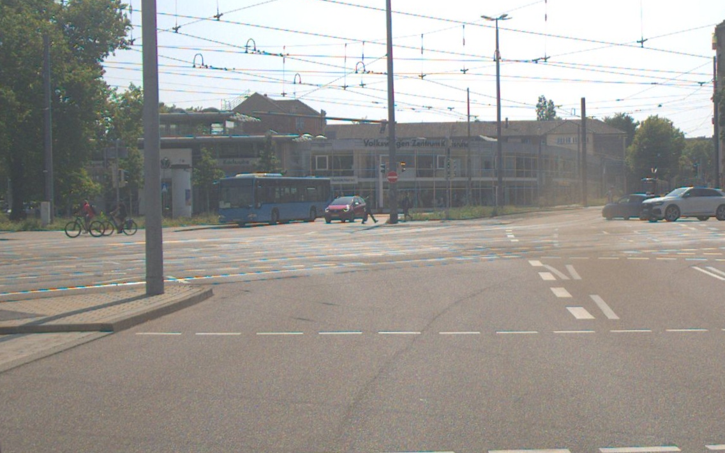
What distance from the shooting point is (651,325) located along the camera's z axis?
496 inches

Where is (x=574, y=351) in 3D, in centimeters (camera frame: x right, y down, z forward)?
(219, 124, 1057)

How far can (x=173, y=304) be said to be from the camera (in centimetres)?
1427

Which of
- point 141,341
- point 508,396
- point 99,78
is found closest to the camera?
point 508,396

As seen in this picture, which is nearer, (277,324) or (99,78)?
(277,324)

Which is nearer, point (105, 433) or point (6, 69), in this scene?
point (105, 433)

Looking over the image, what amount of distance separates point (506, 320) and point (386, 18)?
45.0 m

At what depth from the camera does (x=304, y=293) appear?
660 inches

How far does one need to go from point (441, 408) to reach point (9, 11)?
65242mm

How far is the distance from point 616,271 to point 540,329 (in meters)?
8.56

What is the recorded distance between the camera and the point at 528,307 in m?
14.9

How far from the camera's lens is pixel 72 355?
10540 mm

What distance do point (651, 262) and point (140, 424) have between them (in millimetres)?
17166

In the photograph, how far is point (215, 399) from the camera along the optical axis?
8.06m

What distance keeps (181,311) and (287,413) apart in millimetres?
7103

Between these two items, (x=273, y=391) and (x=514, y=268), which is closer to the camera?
(x=273, y=391)

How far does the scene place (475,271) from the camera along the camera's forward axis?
2092cm

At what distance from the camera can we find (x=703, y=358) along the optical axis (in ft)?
32.6

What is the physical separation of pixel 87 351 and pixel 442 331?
12.9ft

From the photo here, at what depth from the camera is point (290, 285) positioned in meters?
18.4

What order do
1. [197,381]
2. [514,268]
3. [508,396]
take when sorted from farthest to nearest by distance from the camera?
[514,268]
[197,381]
[508,396]

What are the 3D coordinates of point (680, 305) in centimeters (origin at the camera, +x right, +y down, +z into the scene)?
(460, 110, 1458)

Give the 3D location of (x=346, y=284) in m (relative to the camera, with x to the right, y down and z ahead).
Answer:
(-0.26, 0.97, 18.20)
